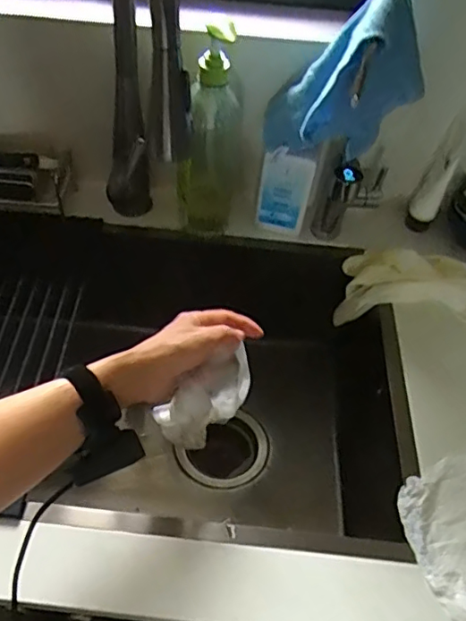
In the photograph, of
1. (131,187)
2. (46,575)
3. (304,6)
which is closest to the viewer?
(46,575)

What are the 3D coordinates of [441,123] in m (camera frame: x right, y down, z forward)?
(0.281, -0.250, 0.823)

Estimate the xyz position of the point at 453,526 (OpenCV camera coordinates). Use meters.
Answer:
(0.223, 0.220, 0.574)

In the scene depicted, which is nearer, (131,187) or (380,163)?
(131,187)

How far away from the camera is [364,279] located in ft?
2.672

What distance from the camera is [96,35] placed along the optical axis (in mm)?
821

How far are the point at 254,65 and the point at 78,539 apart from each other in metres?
0.611

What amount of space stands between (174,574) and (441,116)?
0.681m

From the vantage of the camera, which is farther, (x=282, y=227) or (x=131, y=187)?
(x=282, y=227)

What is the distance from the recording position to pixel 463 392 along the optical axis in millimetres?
726

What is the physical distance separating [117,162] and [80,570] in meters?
0.533

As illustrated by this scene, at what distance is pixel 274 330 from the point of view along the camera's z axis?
967mm

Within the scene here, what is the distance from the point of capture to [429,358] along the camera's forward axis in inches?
29.59

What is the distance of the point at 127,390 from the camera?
494mm

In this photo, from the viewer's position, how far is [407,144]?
83.4 centimetres

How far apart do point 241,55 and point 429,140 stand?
0.292 meters

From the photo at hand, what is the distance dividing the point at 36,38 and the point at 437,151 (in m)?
0.597

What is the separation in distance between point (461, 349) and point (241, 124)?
0.421 meters

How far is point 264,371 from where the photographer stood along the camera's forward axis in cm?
99.1

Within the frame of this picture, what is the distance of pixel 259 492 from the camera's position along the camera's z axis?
102.1 cm

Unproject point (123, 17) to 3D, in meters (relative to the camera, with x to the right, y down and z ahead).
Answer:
(-0.129, -0.339, 0.682)

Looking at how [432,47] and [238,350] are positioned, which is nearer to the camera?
[238,350]

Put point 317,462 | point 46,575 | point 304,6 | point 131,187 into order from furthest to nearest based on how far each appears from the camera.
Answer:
1. point 317,462
2. point 304,6
3. point 131,187
4. point 46,575
